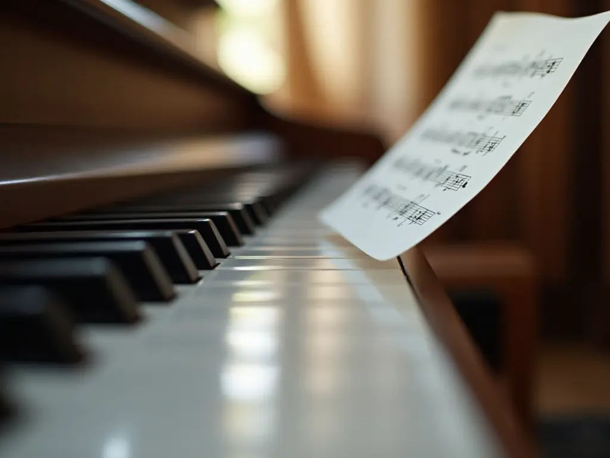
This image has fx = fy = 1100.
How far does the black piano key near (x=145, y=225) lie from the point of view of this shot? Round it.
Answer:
approx. 48 centimetres
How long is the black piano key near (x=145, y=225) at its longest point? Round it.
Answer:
approx. 9 centimetres
